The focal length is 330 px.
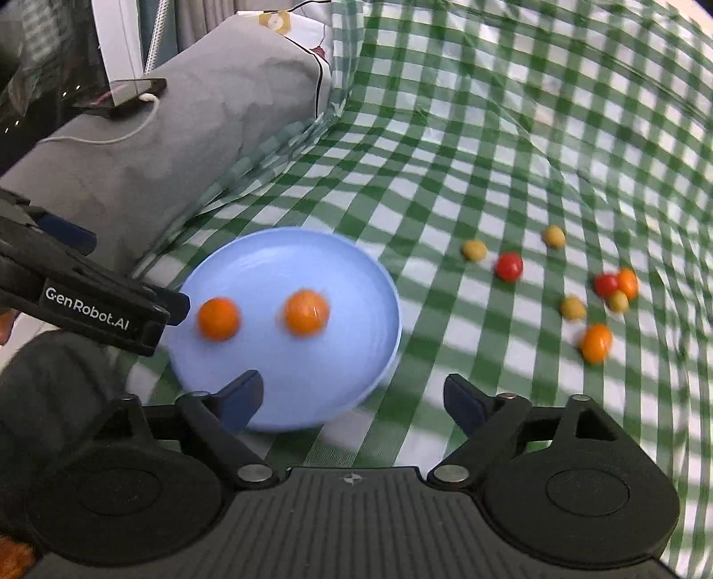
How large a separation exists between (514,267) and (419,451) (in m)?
0.212

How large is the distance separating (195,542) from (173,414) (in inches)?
1.96

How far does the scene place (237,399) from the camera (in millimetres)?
107

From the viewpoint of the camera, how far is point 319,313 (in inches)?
10.27

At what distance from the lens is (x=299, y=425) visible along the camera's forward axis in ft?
0.709

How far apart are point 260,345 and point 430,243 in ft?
0.703

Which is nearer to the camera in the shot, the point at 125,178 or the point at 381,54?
the point at 125,178

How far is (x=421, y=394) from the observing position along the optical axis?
0.256 metres

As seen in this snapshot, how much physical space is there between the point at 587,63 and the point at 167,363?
0.713 metres

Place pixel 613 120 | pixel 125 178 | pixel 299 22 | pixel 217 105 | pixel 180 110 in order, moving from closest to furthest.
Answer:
pixel 125 178, pixel 180 110, pixel 217 105, pixel 613 120, pixel 299 22

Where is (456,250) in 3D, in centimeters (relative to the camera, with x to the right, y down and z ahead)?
(11.4, -5.4, 36.1)

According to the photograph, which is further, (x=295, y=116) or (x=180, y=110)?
(x=295, y=116)

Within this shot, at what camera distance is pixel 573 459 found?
0.053m

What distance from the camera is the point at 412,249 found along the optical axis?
14.09 inches

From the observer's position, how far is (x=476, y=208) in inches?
15.72

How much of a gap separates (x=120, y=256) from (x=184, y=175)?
11.4 centimetres

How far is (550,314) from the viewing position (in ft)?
1.011

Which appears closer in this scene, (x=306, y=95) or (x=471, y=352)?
(x=471, y=352)

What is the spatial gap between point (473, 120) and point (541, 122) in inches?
4.85

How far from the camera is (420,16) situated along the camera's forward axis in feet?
1.354

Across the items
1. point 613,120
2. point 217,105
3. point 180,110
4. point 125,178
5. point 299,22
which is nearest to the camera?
point 125,178

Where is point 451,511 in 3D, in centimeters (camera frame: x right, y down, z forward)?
(1.6, 3.6, 4.6)

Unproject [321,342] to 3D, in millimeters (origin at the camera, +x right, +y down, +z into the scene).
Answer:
(-28, 37, 275)
